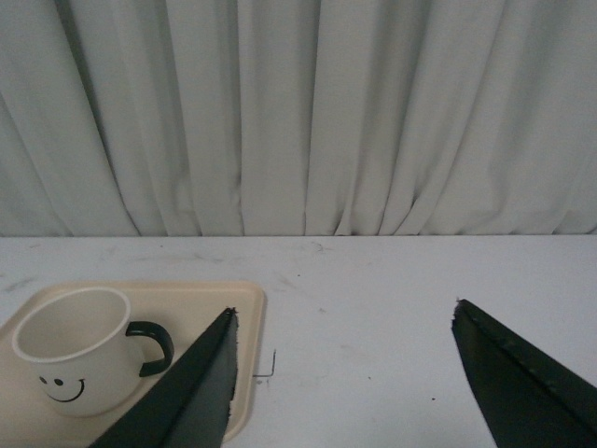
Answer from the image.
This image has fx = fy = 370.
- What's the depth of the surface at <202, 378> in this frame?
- 0.079 m.
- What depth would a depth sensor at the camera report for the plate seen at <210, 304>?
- 0.488 m.
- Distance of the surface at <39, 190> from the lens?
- 0.570 m.
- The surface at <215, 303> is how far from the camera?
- 0.488 m.
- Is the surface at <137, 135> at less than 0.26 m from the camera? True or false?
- False.
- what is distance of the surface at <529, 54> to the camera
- 0.461 m.
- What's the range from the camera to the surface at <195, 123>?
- 0.489 m.
